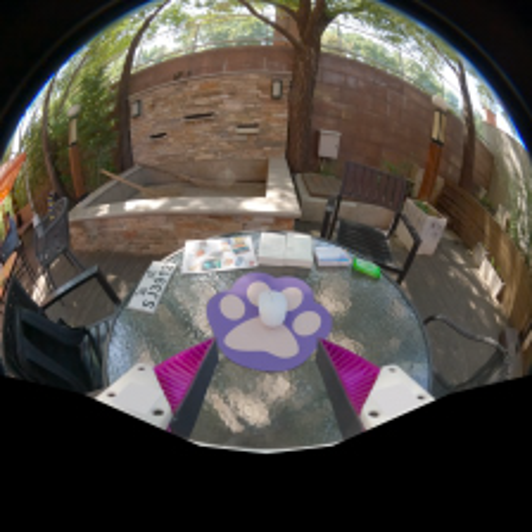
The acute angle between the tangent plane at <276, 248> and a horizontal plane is 1°.
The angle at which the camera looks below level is 43°.
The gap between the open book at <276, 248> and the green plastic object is 12.3 centimeters.
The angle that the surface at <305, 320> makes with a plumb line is 87°.
